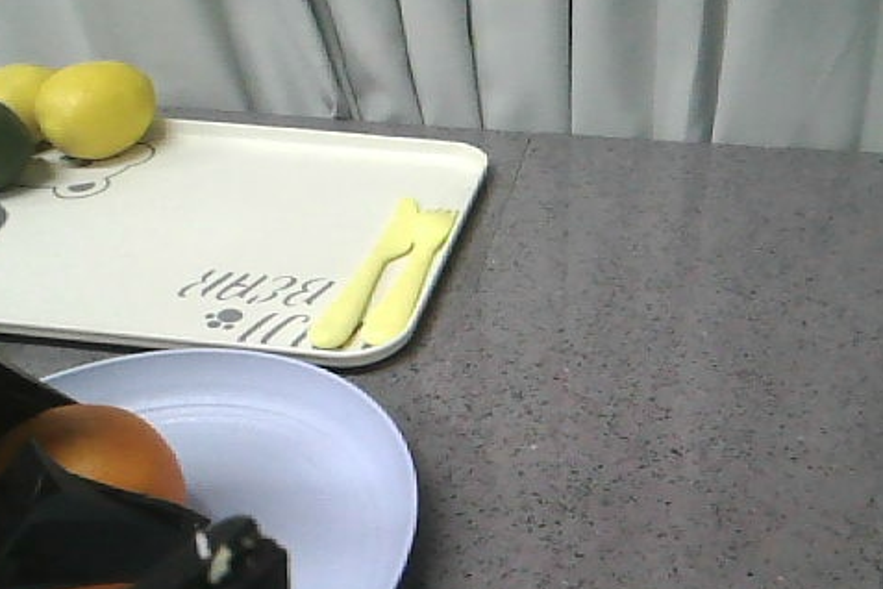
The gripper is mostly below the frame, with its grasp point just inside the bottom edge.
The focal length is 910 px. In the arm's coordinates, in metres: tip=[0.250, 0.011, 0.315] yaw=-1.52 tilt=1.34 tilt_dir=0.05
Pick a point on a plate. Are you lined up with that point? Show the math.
Plate: at (282, 443)
Spot straight below the gripper: below the picture
Error right in the picture ~ -0.136 m
Error up in the picture ~ 0.242 m
Picture right, in the arm's axes = (cos(yaw), sin(yaw)) = (cos(-1.52), sin(-1.52)) = (0.051, -0.999)
Picture up, in the arm's axes = (-sin(yaw), cos(yaw)) = (0.999, 0.051)
Move = error right * picture right + error up * picture up = -0.136 * (0.051, -0.999) + 0.242 * (0.999, 0.051) = (0.235, 0.148) m
Target = tip + move = (0.250, 0.011) + (0.235, 0.148) = (0.485, 0.159) m
Length of the move = sqrt(0.235**2 + 0.148**2) = 0.278 m
Lined up (within 0.02 m)? 0.278 >= 0.02, so no
